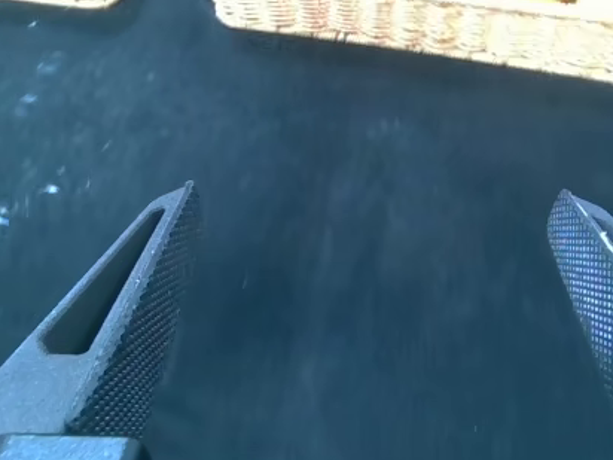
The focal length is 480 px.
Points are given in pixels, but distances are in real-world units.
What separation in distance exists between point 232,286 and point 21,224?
198mm

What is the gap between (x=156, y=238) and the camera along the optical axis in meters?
0.11

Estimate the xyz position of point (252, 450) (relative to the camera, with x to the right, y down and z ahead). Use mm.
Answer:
(-35, 146, 324)

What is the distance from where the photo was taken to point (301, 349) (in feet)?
1.12

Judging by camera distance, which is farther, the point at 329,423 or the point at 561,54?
the point at 561,54

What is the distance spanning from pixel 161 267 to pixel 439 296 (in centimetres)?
26.1

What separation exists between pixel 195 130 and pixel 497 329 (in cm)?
29.0

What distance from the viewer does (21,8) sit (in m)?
0.51

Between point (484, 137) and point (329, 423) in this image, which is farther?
point (484, 137)

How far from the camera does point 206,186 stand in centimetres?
40.0

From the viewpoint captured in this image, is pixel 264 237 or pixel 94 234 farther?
pixel 94 234

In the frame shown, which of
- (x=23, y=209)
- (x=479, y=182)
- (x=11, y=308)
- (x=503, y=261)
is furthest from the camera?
(x=23, y=209)

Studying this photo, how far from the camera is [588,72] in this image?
1.202 feet

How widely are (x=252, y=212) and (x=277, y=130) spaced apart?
0.07 meters

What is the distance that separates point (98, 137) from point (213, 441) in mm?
276

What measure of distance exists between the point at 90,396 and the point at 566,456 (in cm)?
30.6

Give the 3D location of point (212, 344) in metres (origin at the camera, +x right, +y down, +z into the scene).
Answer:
(-0.067, 0.083, 0.354)

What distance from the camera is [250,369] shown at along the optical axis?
1.124 feet

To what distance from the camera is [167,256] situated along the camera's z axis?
111 mm

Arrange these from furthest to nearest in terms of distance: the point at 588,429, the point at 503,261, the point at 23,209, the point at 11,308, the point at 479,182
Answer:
1. the point at 23,209
2. the point at 11,308
3. the point at 479,182
4. the point at 503,261
5. the point at 588,429

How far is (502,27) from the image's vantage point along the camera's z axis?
0.35 m

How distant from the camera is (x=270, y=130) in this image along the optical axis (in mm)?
408

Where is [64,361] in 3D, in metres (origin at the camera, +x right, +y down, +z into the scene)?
(-0.040, 0.022, 0.083)
